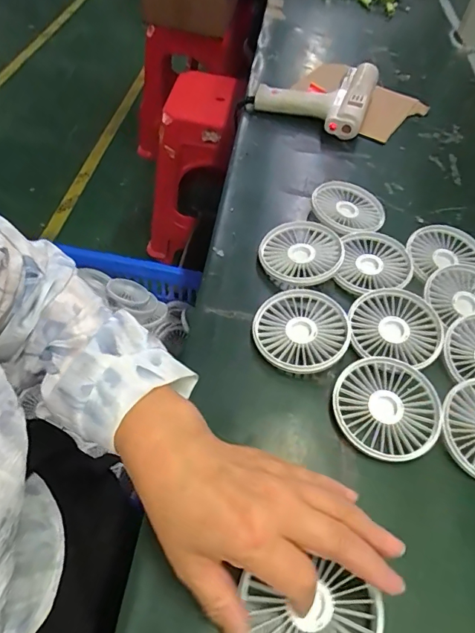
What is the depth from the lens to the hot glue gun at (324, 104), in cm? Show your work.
Edge pixels: (252, 101), (370, 101)
Actual size parallel to the image plane ≈ 18.4 cm
Size in the image = 370 − 252 = 118 px
Focal length ≈ 440 px
Distance = focal length × actual size ÷ size in the image = 440 × 18.4 ÷ 118 = 68.6 cm
